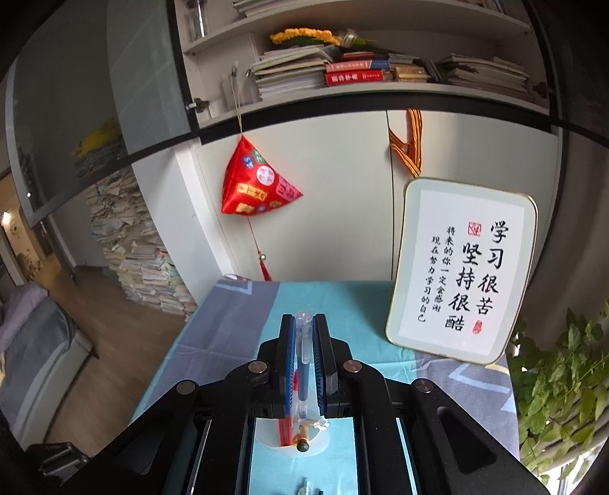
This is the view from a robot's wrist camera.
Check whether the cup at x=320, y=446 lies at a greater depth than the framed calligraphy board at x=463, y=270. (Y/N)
N.
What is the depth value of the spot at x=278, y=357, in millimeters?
It's 87 mm away.
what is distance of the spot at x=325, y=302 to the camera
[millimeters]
That's 430 mm.
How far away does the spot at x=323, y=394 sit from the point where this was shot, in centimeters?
The camera is 7.0 cm from the spot at x=323, y=394.
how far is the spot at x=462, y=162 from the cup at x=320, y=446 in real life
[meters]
Just about 0.613 m.
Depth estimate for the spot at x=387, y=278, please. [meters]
That's 0.683 m.
